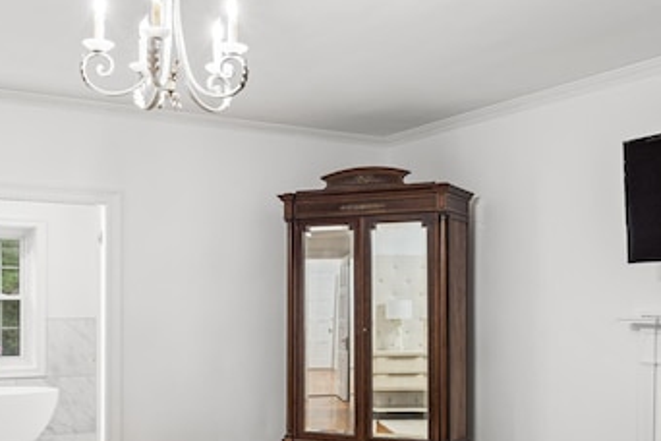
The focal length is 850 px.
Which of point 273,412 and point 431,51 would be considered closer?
point 431,51

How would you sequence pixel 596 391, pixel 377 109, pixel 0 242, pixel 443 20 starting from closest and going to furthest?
pixel 443 20, pixel 596 391, pixel 377 109, pixel 0 242

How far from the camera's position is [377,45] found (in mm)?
4372

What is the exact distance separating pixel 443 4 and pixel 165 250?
2.88 metres

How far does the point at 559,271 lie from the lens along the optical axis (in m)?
5.08

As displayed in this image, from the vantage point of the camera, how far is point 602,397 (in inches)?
186

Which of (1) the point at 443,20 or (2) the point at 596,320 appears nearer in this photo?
(1) the point at 443,20

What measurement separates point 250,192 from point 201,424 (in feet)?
5.47

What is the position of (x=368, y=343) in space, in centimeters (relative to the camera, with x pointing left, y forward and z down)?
(-25, 558, 81)

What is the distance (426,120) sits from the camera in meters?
6.06

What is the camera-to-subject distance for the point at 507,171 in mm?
5519

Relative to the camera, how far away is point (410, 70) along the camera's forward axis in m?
4.81

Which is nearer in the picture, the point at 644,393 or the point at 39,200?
the point at 644,393

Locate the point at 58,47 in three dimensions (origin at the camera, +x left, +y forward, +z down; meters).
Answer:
(1.36, 4.50, -0.86)

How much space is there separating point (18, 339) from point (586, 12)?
6174mm

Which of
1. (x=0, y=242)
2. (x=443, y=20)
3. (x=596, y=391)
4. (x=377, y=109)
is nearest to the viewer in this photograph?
(x=443, y=20)

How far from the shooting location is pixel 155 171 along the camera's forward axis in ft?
19.3

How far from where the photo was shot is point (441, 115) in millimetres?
5875

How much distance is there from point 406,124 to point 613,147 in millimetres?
1784

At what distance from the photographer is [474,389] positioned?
18.8ft

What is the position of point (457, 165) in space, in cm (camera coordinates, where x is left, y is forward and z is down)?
(-89, 597, -38)

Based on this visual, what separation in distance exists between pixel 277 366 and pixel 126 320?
1.15 metres

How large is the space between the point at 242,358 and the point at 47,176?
5.83ft
